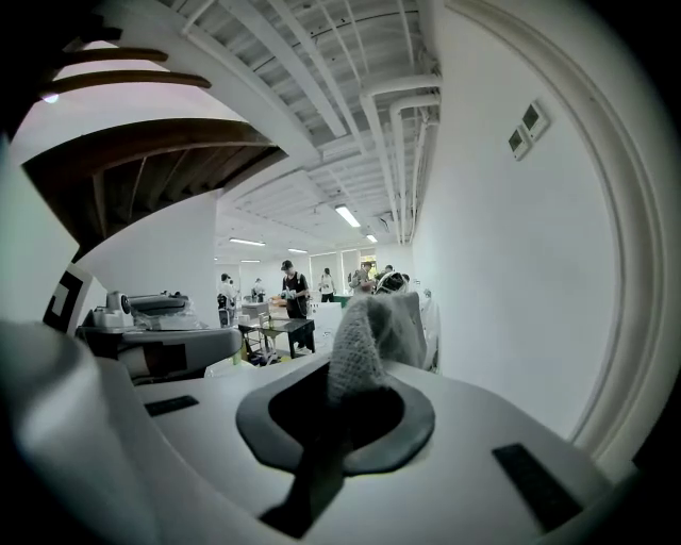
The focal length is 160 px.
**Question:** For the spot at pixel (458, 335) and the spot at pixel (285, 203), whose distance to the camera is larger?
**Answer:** the spot at pixel (285, 203)

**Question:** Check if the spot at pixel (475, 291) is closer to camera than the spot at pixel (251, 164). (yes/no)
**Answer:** yes

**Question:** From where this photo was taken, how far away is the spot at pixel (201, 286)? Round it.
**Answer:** approx. 1.6 m

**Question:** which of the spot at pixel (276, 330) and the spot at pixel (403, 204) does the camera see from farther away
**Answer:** the spot at pixel (403, 204)

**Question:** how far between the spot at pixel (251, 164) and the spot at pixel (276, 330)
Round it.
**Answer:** approx. 2.0 m

